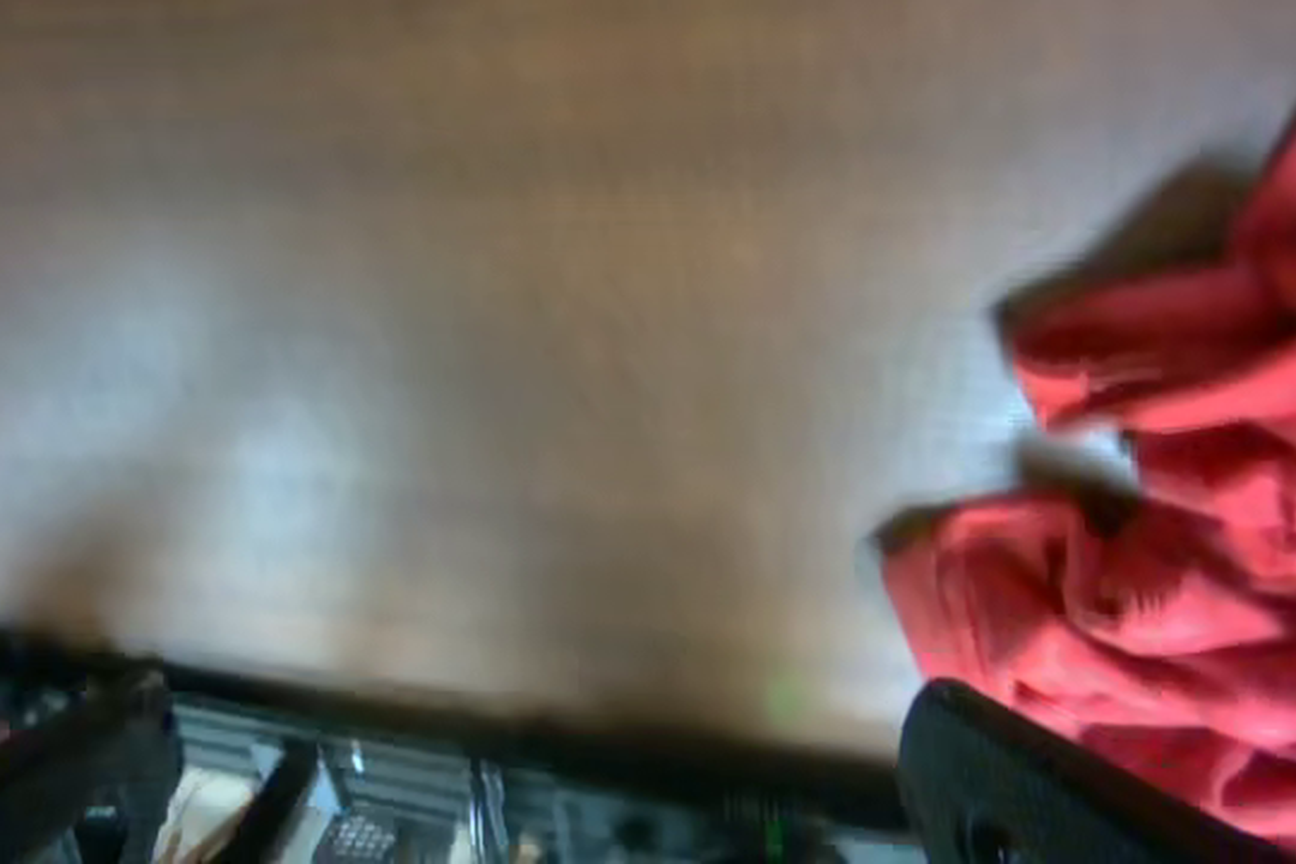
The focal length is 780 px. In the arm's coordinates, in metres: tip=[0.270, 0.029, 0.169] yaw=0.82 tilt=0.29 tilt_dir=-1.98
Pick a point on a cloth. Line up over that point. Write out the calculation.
Cloth: pixel (1131, 632)
Spot straight below the gripper: (700, 263)
Offset right in the image ≈ 0.135 m
Offset up in the image ≈ -0.083 m
Image right, in the arm's axes = (cos(yaw), sin(yaw)) = (cos(0.82), sin(0.82)) = (0.682, 0.731)
Image up, in the arm's axes = (-sin(yaw), cos(yaw)) = (-0.731, 0.682)
Move = offset right × image right + offset up × image up = 0.135 × (0.682, 0.731) + (-0.083) × (-0.731, 0.682) = (0.153, 0.042) m
Target = tip + move = (0.270, 0.029) + (0.153, 0.042) = (0.423, 0.071) m
Distance to move = √(0.153² + 0.042²) = 0.159 m
Lined up before the move (within 0.02 m)? 0.159 ≥ 0.02, so no
